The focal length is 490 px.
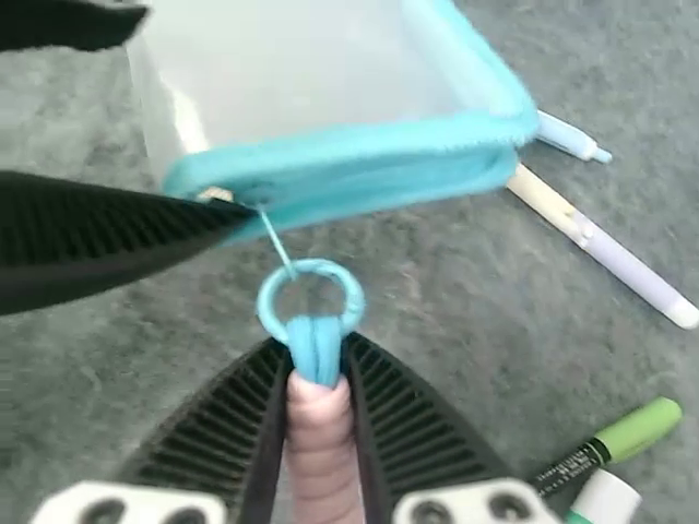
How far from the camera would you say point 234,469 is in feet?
0.277

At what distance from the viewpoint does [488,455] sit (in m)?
0.088

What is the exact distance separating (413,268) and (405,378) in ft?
0.389

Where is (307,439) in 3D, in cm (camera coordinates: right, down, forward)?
(-1.2, 4.2, 11.6)

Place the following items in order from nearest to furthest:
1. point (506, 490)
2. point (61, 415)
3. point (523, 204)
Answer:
point (506, 490)
point (61, 415)
point (523, 204)

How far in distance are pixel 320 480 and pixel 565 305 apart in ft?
0.515

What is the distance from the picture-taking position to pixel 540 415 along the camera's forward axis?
22.0 cm

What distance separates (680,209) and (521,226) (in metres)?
0.086

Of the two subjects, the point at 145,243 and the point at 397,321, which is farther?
the point at 397,321

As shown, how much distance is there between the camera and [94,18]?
13.9 cm

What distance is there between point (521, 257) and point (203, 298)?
147mm

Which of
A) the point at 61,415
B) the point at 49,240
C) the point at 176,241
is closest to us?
the point at 49,240

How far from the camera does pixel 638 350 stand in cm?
23.1

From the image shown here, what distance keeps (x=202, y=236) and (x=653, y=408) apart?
20.6cm

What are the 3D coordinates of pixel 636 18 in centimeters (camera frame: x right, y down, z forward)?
(15.5, -13.7, 27.6)

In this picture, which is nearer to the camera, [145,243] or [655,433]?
[145,243]

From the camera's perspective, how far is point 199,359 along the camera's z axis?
21.0 cm

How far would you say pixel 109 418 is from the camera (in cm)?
20.3

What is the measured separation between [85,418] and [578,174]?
25.1cm

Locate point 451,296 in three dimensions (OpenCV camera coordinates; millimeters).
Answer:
(42, 16, 226)

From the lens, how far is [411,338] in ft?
0.723

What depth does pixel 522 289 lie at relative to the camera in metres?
0.230

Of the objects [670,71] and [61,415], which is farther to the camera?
[670,71]
